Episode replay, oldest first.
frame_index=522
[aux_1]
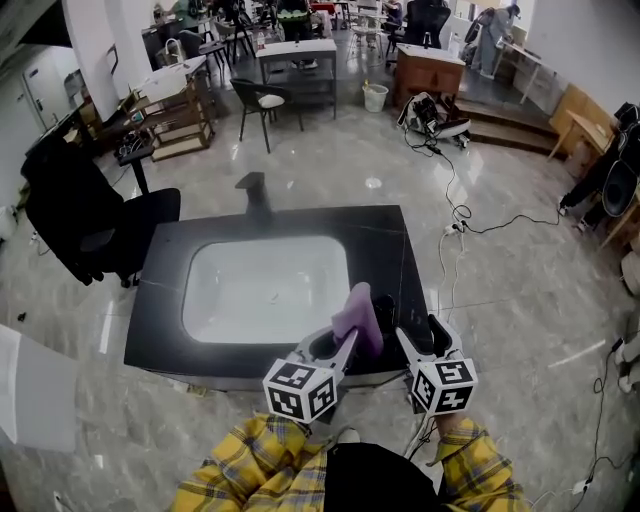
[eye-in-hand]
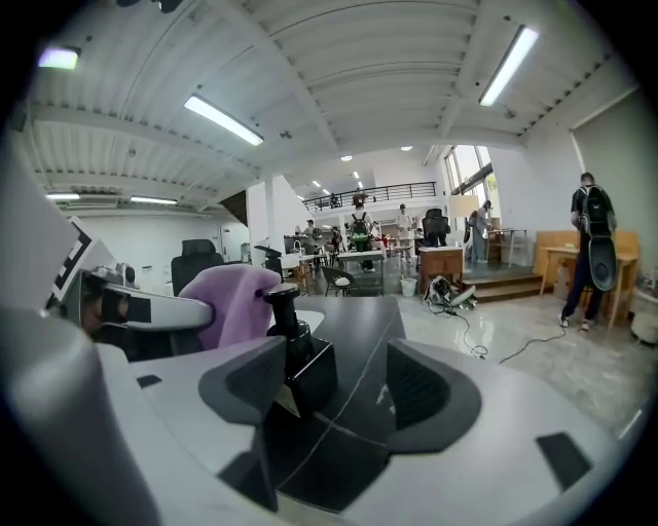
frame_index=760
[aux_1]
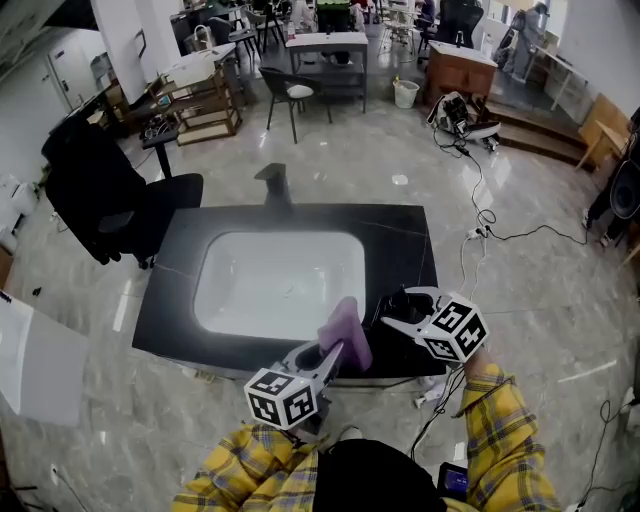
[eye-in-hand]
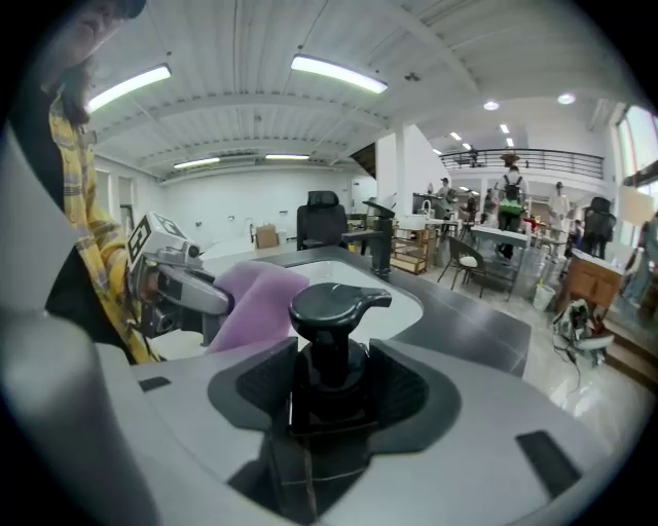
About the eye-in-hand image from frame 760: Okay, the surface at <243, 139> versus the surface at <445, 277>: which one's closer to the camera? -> the surface at <445, 277>
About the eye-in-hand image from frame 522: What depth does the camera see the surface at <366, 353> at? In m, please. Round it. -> roughly 0.2 metres
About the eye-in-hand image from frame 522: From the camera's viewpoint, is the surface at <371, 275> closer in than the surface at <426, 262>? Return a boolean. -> false
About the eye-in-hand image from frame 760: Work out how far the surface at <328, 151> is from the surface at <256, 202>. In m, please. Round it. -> roughly 2.9 metres
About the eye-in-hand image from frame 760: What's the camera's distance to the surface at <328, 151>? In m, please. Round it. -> roughly 4.1 metres
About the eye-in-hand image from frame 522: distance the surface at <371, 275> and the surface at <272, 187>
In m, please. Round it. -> roughly 2.7 metres
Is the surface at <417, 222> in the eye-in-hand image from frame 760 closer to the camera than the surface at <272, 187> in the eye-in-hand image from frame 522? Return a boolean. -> true
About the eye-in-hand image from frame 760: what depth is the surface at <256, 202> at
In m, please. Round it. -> roughly 4.9 metres
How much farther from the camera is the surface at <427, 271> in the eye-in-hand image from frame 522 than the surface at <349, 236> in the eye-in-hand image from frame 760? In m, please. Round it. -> 1.6 metres
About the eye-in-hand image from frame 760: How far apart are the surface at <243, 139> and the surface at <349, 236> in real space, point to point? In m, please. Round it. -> roughly 4.4 metres
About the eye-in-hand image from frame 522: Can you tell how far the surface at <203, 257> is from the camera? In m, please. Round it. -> roughly 1.2 metres
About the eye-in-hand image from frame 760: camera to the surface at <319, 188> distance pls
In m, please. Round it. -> roughly 5.4 metres
